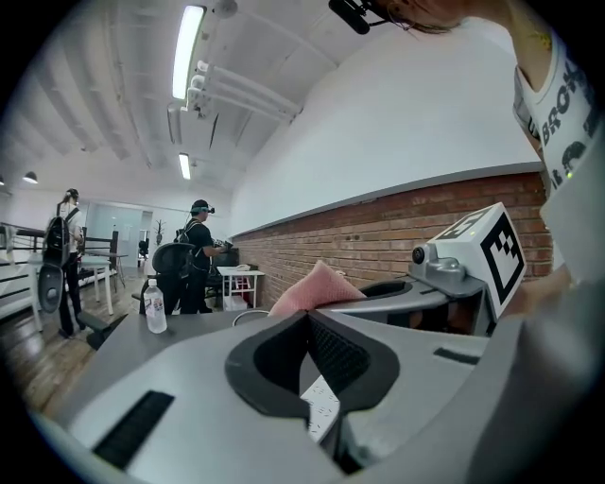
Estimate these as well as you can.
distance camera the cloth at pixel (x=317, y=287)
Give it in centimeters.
I'd estimate 11.4 cm.
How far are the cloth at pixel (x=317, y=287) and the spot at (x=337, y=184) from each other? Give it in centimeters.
Just about 93.8 cm.
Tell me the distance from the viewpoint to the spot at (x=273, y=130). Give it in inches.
That's 86.8 in.
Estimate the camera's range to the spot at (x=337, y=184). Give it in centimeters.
92.5 cm.
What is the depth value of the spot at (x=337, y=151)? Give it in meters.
The depth is 0.942 m.
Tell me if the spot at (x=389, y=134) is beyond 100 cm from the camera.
No.
